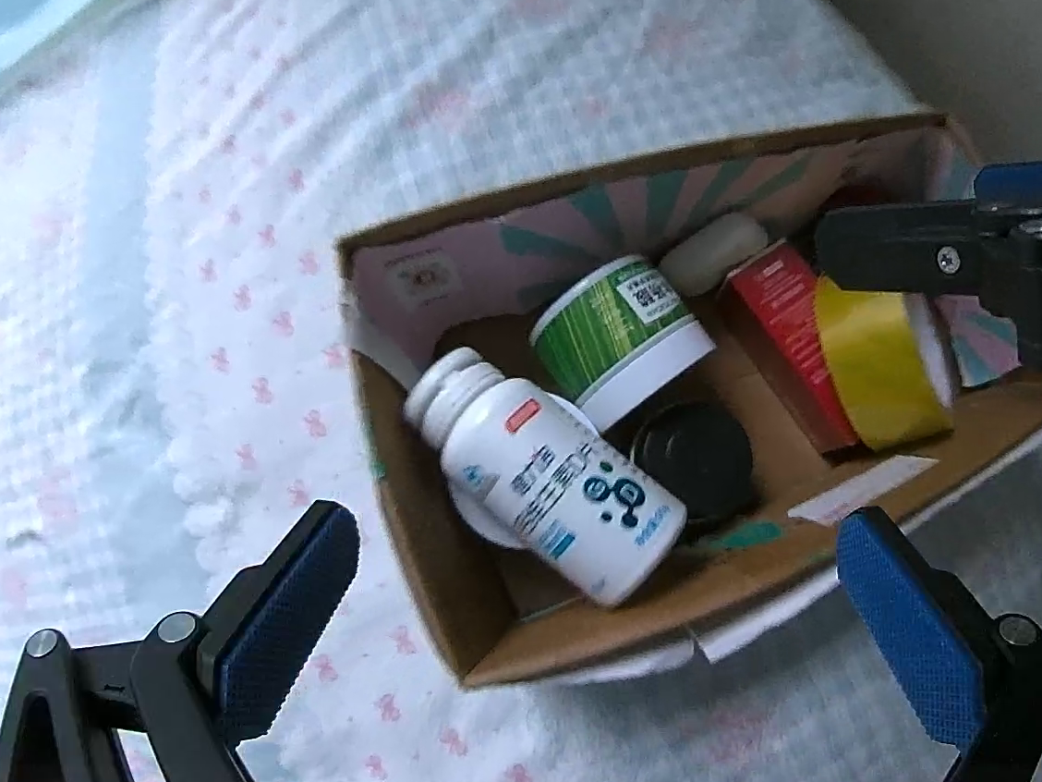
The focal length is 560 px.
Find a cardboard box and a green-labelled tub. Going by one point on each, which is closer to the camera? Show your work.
Cardboard box: at (599, 641), depth ≈ 15.9 cm
Green-labelled tub: at (619, 335), depth ≈ 21.9 cm
Comparison: 15.9 < 21.9
Closer to the camera: cardboard box
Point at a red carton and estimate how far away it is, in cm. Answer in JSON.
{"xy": [784, 335], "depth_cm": 25.0}
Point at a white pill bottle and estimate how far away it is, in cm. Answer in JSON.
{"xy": [544, 475], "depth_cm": 18.9}
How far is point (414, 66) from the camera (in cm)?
34.0
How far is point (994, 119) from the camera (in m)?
0.394
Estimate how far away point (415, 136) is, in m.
0.321
